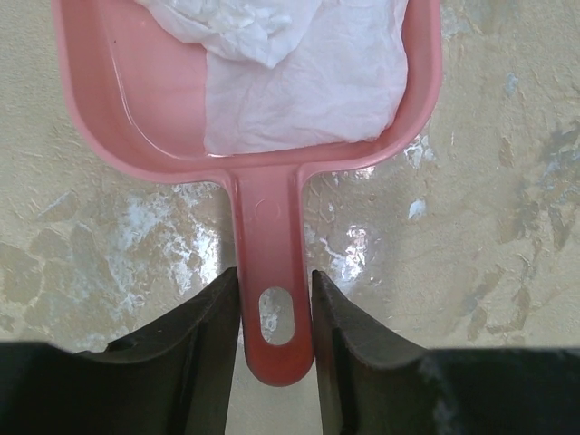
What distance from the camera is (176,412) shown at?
0.216 feet

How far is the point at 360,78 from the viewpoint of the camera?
13.5 cm

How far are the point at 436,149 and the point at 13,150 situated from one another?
192mm

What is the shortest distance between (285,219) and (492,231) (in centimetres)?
11.1

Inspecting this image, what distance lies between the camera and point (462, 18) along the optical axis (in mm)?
154

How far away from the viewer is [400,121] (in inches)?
5.42

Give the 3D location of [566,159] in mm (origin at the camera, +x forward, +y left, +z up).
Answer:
(170, -132, 30)

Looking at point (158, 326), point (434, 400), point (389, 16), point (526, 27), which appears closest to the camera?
point (434, 400)

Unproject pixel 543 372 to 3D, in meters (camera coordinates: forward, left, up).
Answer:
(0.032, -0.023, -0.014)

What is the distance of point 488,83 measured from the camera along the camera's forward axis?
6.31 inches

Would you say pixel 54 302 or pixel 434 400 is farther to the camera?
pixel 54 302

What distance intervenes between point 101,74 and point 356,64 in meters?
0.103

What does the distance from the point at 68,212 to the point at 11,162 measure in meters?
0.032

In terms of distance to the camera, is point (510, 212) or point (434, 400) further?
point (510, 212)

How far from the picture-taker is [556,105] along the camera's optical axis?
164 mm

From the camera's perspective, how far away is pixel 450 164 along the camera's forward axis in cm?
16.7

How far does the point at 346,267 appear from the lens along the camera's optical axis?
0.175 m

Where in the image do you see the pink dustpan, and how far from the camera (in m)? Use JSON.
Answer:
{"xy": [136, 99], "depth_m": 0.150}
